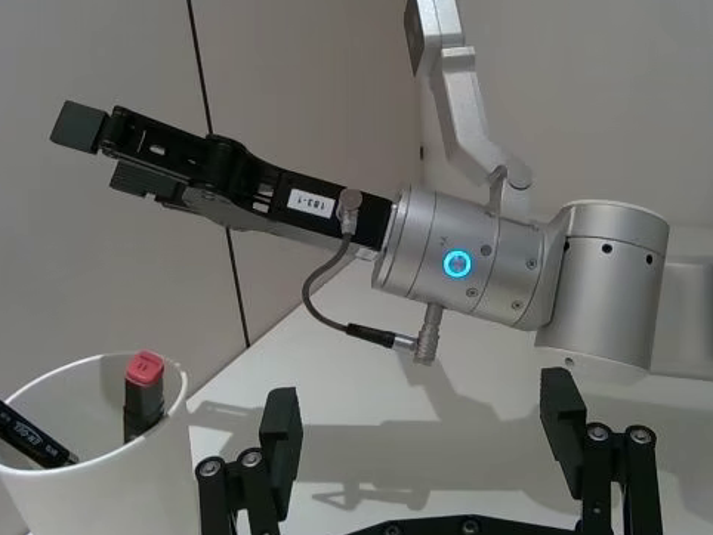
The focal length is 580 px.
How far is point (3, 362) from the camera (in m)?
0.316
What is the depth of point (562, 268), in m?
0.291
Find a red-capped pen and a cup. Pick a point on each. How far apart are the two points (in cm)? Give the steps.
Red-capped pen: at (142, 386), depth ≈ 23.6 cm
Cup: at (86, 501), depth ≈ 24.2 cm
Offset in the image plane ≈ 5.7 cm
Depth offset = 24.2 - 23.6 = 0.6 cm
Straight-line distance = √(offset in the image plane² + depth offset²) = √(5.7² + 0.6²) = 5.7 cm
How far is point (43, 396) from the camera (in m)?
0.291
